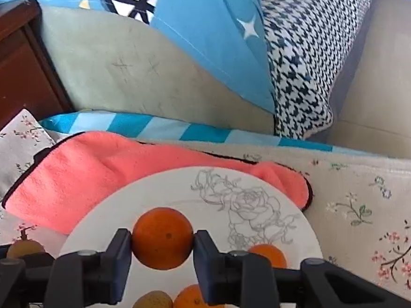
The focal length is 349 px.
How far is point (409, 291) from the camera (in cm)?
18.5
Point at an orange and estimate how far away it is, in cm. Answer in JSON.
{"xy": [163, 244], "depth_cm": 13.6}
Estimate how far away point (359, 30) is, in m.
0.805
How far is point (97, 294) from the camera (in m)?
0.092
